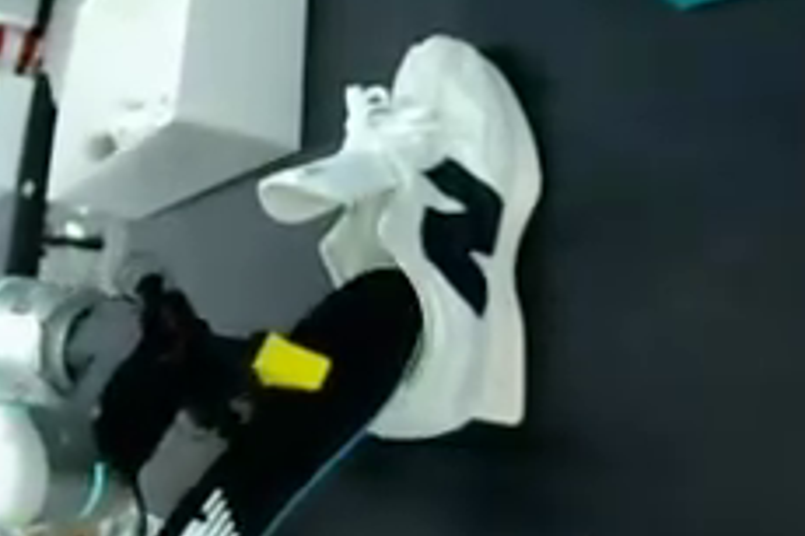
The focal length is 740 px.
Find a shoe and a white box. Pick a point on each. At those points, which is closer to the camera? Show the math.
Shoe: pixel (432, 176), depth ≈ 47.5 cm
White box: pixel (183, 64), depth ≈ 64.6 cm
Compare the depths: 47.5 < 64.6
Closer to the camera: shoe
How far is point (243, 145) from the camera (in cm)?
71.4
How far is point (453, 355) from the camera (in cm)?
44.4
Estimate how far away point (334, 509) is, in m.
0.62
